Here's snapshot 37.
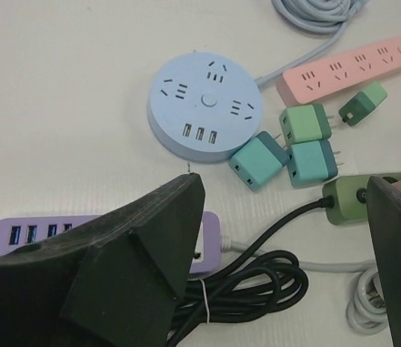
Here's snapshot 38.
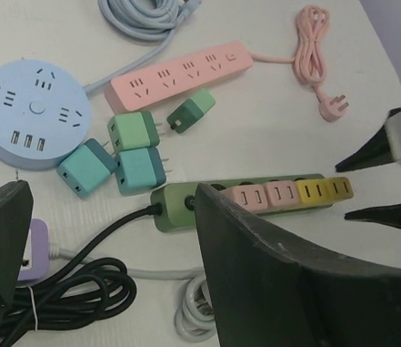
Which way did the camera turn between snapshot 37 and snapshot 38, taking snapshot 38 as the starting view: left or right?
left
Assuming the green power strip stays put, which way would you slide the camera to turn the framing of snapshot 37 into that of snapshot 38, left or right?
right
